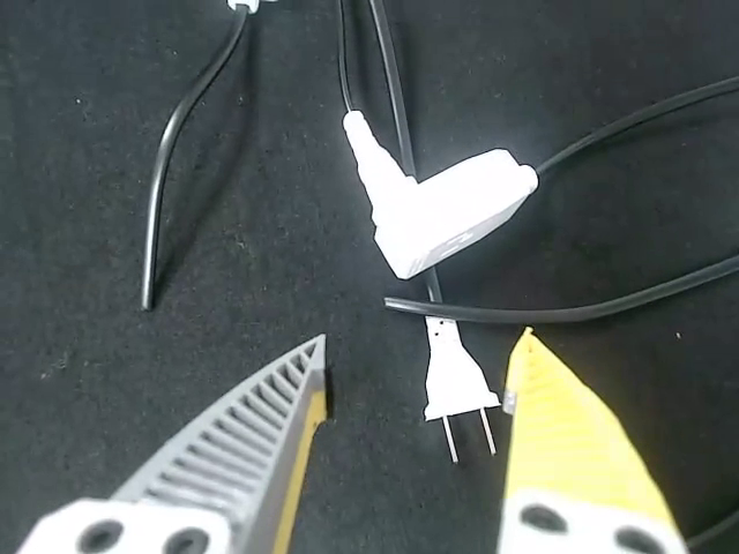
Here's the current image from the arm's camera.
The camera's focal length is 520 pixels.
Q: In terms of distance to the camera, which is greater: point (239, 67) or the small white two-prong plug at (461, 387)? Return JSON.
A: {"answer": "point (239, 67)"}
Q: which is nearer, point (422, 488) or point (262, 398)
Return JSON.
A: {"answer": "point (262, 398)"}
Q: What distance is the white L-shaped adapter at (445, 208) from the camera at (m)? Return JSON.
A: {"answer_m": 0.169}
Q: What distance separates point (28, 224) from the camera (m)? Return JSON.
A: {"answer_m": 0.208}
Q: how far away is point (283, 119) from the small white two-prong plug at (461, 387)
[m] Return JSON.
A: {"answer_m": 0.121}
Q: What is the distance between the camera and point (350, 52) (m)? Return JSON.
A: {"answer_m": 0.209}
